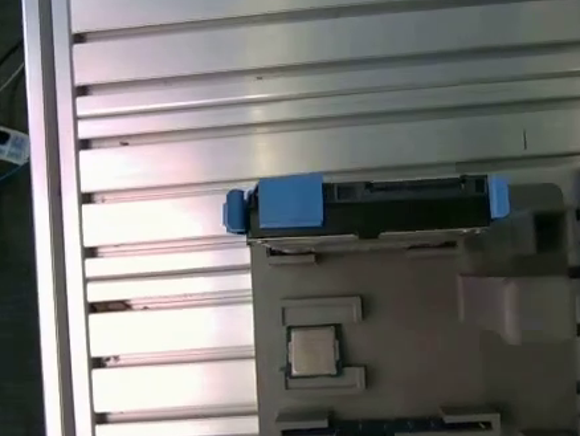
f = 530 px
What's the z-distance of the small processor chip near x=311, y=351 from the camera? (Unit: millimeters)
Roughly 347 millimeters.
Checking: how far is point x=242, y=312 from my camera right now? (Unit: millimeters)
Roughly 372 millimeters.
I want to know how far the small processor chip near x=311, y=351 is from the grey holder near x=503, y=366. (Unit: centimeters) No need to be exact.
Roughly 13 centimeters.
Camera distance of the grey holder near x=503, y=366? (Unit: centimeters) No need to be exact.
Roughly 34 centimeters.
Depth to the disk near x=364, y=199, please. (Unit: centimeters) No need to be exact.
Roughly 21 centimeters.
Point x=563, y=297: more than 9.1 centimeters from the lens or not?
Yes.
